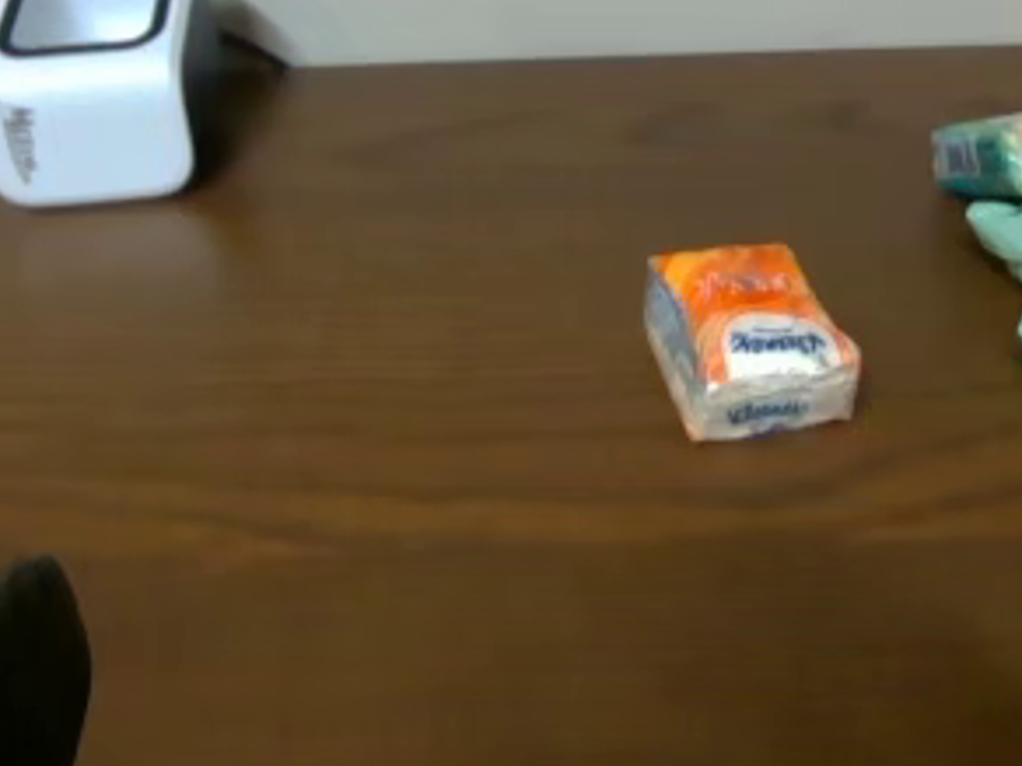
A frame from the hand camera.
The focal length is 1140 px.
<question>Do you know how wide the small packet located at (743, 337) is?
[A] 106 mm
[B] 35 mm
[C] 20 mm
[D] 61 mm</question>
<answer>D</answer>
<question>The small packet located at (743, 337) is how far from the camera?
[A] 356 mm
[B] 144 mm
[C] 227 mm</question>
<answer>A</answer>
